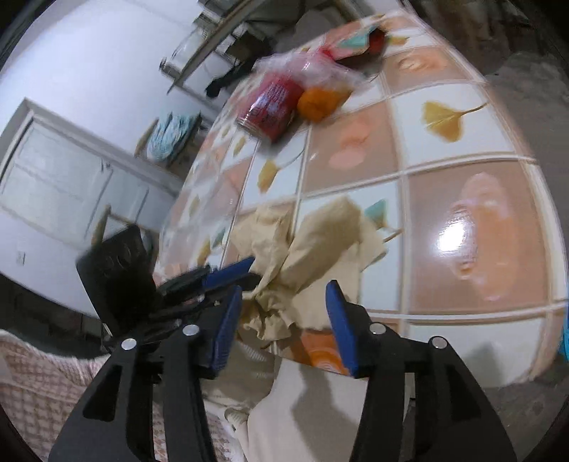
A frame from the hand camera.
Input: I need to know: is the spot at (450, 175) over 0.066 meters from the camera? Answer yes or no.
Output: yes
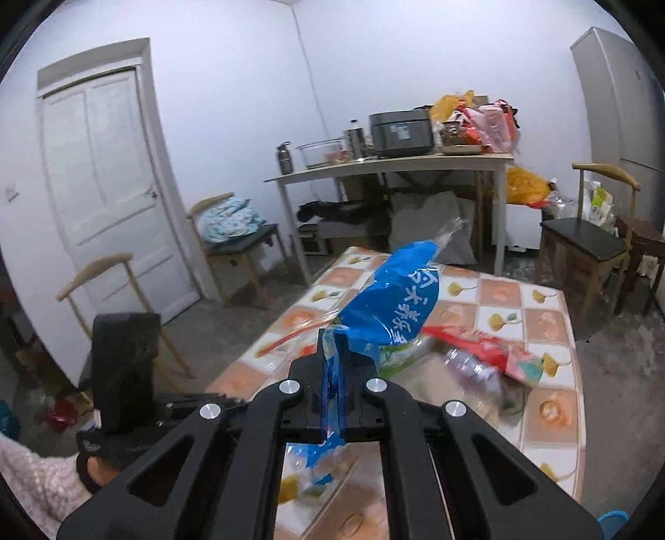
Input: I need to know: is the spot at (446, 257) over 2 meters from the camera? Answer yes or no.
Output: no
